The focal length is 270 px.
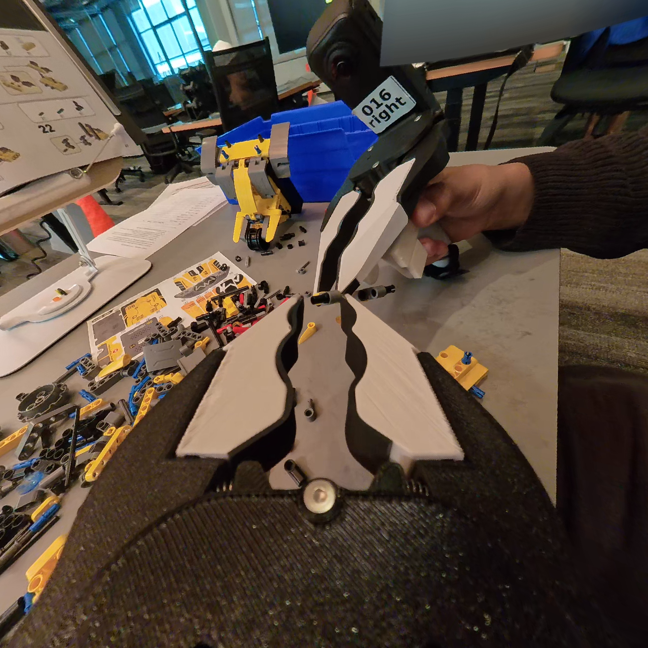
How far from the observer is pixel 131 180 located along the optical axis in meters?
4.434

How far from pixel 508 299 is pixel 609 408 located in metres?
0.153

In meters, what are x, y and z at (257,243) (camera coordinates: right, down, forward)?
(-0.090, -0.109, 0.369)

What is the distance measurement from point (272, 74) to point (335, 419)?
2.356m

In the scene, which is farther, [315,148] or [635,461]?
[315,148]

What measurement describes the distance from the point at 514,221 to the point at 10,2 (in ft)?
1.817

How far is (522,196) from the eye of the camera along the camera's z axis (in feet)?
0.785

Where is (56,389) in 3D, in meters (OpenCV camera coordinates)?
(-0.250, 0.061, 0.254)

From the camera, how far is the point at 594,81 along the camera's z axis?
1.392 meters

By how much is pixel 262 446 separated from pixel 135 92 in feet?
14.124

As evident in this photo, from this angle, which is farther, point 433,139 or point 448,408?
point 433,139

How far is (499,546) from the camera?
46mm

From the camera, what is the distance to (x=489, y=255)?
28.2cm

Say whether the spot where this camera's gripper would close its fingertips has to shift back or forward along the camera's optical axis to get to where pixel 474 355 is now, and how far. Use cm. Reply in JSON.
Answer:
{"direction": "forward", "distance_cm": 5.5}

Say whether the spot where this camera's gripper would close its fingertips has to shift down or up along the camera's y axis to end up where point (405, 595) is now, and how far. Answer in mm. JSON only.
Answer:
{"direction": "down", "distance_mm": 55}

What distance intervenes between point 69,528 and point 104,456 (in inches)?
1.76

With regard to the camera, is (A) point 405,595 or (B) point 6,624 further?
(B) point 6,624

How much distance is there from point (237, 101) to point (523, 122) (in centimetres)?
252.2

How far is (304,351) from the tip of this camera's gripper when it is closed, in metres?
0.101

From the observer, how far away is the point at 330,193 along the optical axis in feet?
1.449

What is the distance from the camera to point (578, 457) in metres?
0.238

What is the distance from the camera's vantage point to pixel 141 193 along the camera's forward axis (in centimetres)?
371.1

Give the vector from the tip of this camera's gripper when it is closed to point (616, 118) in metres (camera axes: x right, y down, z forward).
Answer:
(1.573, -1.093, 1.311)

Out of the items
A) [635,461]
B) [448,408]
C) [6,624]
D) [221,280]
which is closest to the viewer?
[448,408]

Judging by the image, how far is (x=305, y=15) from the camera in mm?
4222

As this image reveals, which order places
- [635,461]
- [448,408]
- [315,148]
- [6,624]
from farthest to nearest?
[315,148] > [635,461] > [6,624] > [448,408]

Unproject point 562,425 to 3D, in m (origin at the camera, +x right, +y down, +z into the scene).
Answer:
(0.229, 0.098, 0.261)
